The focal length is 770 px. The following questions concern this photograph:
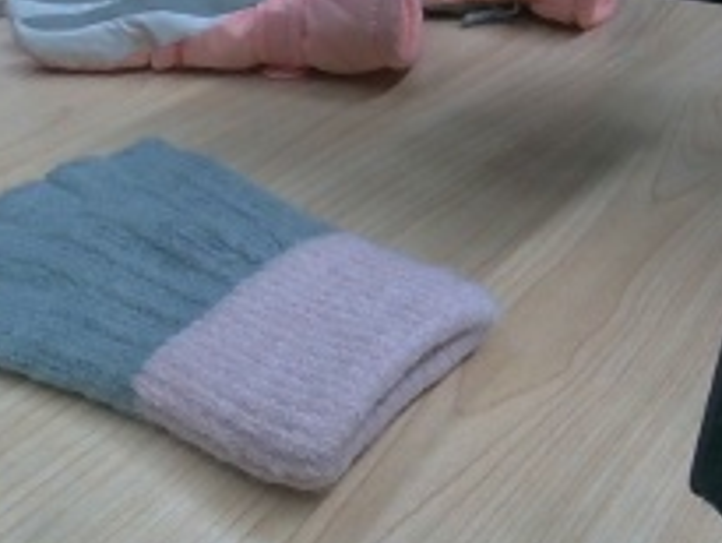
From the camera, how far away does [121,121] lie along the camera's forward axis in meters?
0.315

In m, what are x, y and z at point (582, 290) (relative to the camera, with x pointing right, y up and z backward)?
(0.062, -0.006, -0.228)

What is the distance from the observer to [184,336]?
0.177 m

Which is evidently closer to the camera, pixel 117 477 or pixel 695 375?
pixel 117 477

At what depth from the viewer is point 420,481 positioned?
0.165 meters

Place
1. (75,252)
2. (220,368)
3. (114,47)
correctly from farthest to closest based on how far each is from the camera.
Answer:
(114,47) > (75,252) > (220,368)

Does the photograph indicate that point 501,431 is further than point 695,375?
No

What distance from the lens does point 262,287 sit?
0.191 meters

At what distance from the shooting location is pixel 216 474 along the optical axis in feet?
0.534

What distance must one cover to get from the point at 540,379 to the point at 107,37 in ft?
0.839

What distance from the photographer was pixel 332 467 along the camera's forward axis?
15.5cm

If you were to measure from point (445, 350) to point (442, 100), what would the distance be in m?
0.181

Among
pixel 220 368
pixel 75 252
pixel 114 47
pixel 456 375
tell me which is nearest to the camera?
pixel 220 368

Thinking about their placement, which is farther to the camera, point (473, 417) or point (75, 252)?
point (75, 252)

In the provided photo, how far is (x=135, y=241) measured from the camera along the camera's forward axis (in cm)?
22.2

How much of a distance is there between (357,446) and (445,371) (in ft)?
0.124

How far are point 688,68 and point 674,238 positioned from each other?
0.158 meters

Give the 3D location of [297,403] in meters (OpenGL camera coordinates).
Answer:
(-0.014, -0.028, -0.161)

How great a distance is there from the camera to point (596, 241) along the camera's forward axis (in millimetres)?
251

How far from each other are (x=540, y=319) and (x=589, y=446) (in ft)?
0.153

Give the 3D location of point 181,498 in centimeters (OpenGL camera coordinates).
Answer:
(-3.8, -4.8, -15.7)

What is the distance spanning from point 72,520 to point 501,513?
0.292 feet

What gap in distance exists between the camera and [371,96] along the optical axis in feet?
1.124
